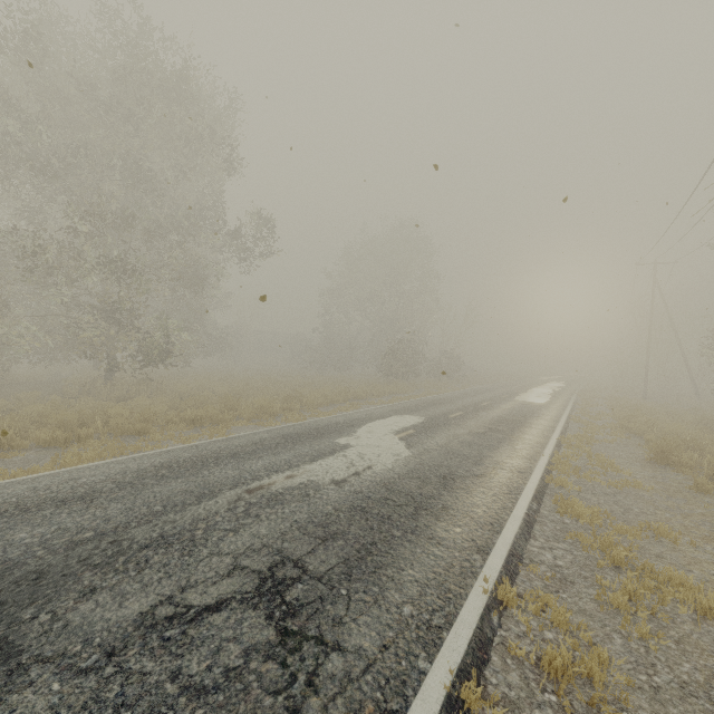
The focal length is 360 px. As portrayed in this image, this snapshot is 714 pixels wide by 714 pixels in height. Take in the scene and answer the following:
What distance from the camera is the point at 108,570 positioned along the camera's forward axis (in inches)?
143

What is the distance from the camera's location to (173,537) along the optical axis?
4.31 m

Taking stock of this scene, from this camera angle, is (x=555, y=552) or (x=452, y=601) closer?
(x=452, y=601)

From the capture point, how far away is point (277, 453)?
799 cm

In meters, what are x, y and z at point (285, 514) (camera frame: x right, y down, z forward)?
(-1.02, 2.24, 5.06)

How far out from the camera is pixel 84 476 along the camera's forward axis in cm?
621

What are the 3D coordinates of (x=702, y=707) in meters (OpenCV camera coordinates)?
(2.71, 2.76, 2.80)

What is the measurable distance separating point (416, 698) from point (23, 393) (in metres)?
18.7

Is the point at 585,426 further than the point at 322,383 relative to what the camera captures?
No

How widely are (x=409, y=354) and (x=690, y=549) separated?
26.8 metres

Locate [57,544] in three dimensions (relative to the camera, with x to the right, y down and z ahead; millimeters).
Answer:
(-3376, 2119, 4023)

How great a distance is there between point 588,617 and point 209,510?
15.5ft

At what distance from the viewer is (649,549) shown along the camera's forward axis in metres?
5.20

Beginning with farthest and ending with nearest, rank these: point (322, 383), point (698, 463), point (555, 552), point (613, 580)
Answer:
point (322, 383) > point (698, 463) > point (555, 552) > point (613, 580)

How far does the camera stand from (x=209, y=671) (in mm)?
2631

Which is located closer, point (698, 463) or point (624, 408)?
point (698, 463)

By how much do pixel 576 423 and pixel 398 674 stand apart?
1589 cm

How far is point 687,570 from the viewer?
4.71 m

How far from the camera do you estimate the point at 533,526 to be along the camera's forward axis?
5.62 metres

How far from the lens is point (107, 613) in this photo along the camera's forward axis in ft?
10.1

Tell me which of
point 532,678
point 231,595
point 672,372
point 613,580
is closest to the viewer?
point 532,678

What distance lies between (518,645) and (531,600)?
69 centimetres

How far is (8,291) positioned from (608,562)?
21848mm
